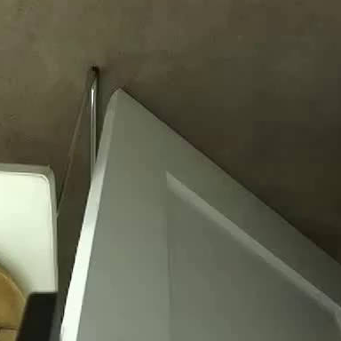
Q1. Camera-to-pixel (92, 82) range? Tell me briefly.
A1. The camera sees pixel (92, 82) at a depth of 1.32 m.

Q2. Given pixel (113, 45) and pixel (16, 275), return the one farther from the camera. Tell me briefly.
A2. Of the two, pixel (113, 45) and pixel (16, 275), the farther is pixel (113, 45).

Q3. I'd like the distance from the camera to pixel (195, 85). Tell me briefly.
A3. The range from the camera to pixel (195, 85) is 1.34 m.

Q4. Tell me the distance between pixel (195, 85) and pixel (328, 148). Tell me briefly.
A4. The estimated distance from pixel (328, 148) to pixel (195, 85) is 0.31 m.

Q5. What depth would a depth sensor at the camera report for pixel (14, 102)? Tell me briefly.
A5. Looking through the camera, pixel (14, 102) is about 1.35 m away.

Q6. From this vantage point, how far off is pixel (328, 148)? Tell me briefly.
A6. Pixel (328, 148) lies at roughly 1.40 m from the camera.

